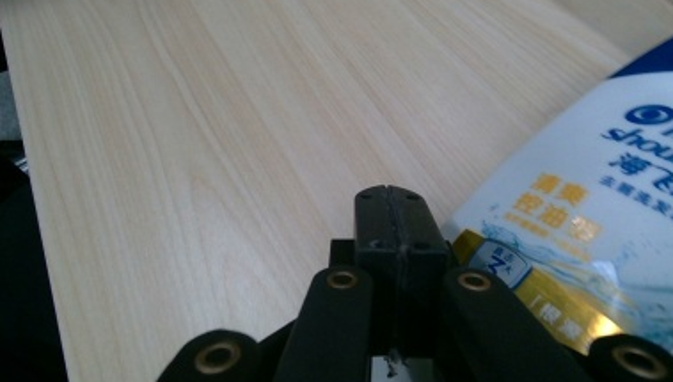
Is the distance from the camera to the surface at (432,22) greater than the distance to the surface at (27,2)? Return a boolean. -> False
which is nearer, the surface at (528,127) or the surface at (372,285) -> The surface at (372,285).
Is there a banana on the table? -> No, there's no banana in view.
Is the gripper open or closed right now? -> It looks closed.
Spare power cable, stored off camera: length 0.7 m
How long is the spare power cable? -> 0.7 m
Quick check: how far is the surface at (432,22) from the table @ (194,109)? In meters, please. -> 0.11 m.
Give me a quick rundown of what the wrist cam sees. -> A black gripper reaches in from the bottom over a light wood-grain tabletop. On the right is a white bottle or pack with blue lettering and gold label areas, partly cut off by the frame. The left edge of the table is visible, with a dark area beyond it.
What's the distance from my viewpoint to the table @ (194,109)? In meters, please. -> 0.18 m.
